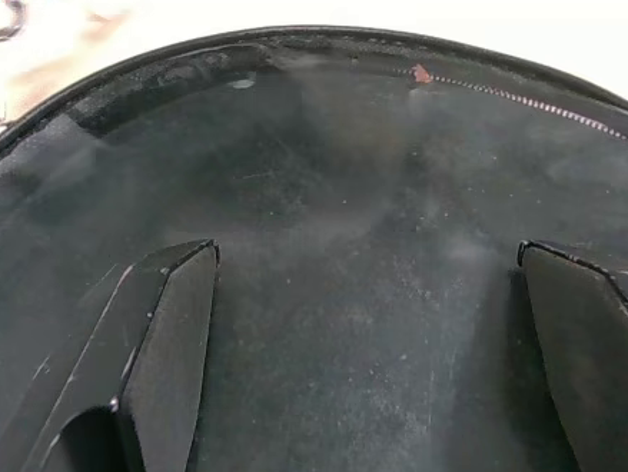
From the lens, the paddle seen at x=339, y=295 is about 10.7 centimetres away.
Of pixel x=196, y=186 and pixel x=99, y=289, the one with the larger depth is pixel x=196, y=186.
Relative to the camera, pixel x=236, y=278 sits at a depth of 10.9 centimetres.
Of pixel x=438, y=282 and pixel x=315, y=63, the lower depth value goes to pixel x=438, y=282.
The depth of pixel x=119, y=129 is 13.1 centimetres.
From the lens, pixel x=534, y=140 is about 12.1 centimetres away.
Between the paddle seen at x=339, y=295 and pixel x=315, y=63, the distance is 6.1 centimetres.
